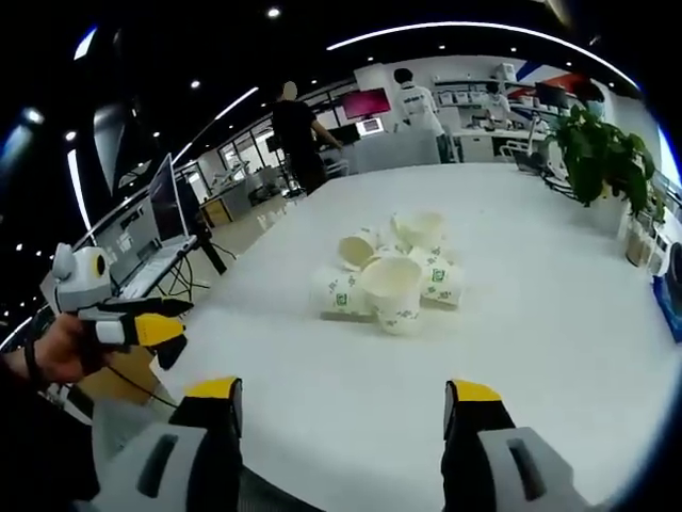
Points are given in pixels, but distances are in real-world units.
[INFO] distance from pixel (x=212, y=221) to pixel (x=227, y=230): 88.1 centimeters.
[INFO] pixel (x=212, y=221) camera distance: 431.9 centimeters.
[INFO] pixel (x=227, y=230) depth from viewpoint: 387.6 centimeters.
